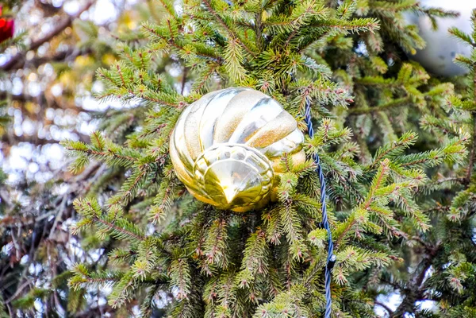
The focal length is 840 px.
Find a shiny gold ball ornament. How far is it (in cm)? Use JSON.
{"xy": [233, 148], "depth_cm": 92.3}
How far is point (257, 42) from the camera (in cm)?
104.9
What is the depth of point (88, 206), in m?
0.97
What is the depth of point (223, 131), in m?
0.93
